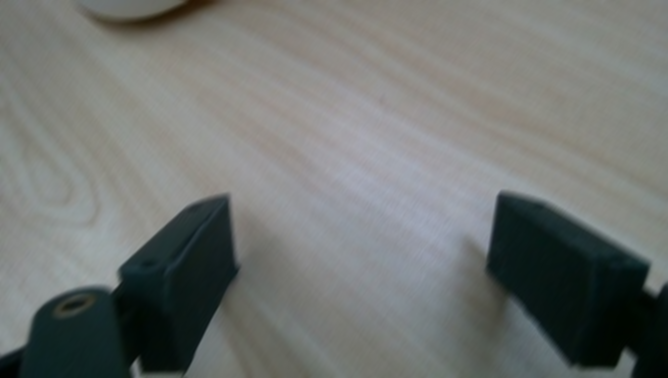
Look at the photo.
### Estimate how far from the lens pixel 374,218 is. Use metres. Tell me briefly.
Its depth is about 0.113 m.

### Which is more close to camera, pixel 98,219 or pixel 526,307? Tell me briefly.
The nearer one is pixel 526,307.

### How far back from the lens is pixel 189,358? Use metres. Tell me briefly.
0.064 m.

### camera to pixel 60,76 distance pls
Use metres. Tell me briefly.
Roughly 0.145 m.

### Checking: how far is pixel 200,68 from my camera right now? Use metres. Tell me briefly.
It's roughly 0.147 m from the lens.

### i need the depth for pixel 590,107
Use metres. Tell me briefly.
Its depth is about 0.136 m.

